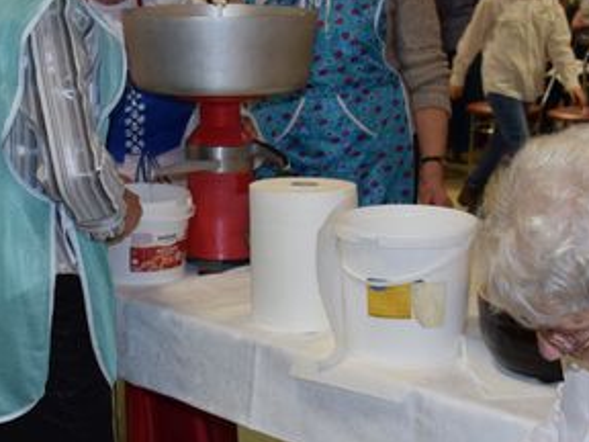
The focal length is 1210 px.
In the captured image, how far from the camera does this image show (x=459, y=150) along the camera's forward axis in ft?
26.1

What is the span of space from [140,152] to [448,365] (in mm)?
971

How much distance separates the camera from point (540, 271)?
3.63 ft

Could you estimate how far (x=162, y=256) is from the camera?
7.26 ft

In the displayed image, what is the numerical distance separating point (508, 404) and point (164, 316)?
0.68 meters

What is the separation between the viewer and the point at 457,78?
575 centimetres

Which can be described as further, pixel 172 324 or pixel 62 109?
pixel 172 324

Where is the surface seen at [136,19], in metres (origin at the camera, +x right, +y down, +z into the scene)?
(-0.27, -0.34, 2.11)

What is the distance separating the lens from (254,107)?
2.72 metres

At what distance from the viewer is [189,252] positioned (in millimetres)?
2305

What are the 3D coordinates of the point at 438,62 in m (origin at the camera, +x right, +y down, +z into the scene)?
(0.32, -0.35, 2.74)

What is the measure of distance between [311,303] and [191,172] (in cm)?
46

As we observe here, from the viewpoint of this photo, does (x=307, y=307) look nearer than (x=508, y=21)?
Yes

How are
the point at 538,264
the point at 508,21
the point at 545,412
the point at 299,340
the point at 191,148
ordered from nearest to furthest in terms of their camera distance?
the point at 538,264 < the point at 545,412 < the point at 299,340 < the point at 191,148 < the point at 508,21

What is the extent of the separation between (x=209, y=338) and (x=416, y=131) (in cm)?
100

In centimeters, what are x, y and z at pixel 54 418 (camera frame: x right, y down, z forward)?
(-36, 30, 181)

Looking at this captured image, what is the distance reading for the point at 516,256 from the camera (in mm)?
1126

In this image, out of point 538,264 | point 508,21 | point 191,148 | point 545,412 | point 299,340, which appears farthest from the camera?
point 508,21

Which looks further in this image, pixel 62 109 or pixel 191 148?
pixel 191 148

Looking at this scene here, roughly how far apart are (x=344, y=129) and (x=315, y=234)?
30.7 inches

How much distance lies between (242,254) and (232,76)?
39 centimetres

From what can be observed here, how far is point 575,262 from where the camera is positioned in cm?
109

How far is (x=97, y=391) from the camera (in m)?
1.83
